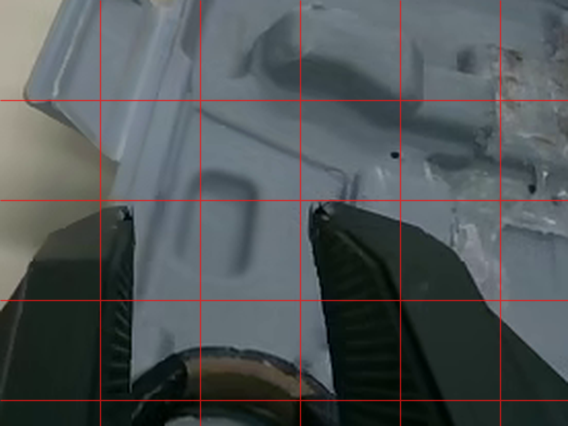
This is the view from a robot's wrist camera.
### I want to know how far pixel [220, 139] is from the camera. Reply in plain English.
Looks like 0.166 m.

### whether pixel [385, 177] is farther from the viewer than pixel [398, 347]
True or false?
True

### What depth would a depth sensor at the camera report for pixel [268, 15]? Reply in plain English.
Depth: 0.190 m.

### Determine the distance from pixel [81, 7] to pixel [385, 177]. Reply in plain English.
0.068 m

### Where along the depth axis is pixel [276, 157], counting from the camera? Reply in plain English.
I'd estimate 0.167 m.

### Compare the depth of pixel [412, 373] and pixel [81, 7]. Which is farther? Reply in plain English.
It's pixel [81, 7].

